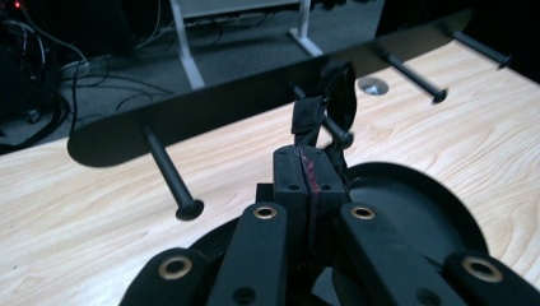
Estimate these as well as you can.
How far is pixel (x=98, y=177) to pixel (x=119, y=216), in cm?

6.2 cm

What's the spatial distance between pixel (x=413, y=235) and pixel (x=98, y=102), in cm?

148.8 cm

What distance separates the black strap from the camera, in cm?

12.7 cm

